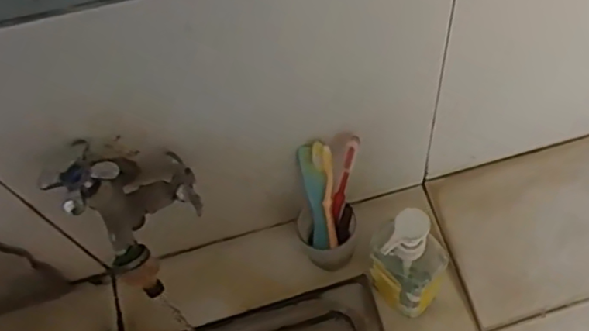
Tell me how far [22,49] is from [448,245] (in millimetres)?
483

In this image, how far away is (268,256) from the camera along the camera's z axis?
28.48 inches

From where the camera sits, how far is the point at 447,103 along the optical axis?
28.25 inches

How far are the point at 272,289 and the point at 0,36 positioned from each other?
0.41 m

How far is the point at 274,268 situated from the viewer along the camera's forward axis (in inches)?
28.32

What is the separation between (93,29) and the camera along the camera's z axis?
0.43 metres

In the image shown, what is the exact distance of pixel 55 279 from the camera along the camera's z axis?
69.1 cm

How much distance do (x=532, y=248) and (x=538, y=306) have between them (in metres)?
0.07

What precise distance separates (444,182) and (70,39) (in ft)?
1.53

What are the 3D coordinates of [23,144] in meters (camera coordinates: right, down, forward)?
(-0.210, -0.013, 0.529)

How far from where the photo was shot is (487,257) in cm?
70.0

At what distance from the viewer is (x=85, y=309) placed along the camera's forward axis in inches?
27.79

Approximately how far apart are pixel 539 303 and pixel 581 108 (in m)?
0.28

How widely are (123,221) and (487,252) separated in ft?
1.36

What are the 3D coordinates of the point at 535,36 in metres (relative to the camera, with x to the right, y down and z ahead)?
(0.297, -0.158, 0.727)

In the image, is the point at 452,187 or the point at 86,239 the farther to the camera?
the point at 452,187

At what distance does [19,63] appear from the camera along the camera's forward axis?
1.473ft

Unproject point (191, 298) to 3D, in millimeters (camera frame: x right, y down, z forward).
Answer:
(-115, 155, 713)

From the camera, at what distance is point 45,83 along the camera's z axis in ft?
1.58
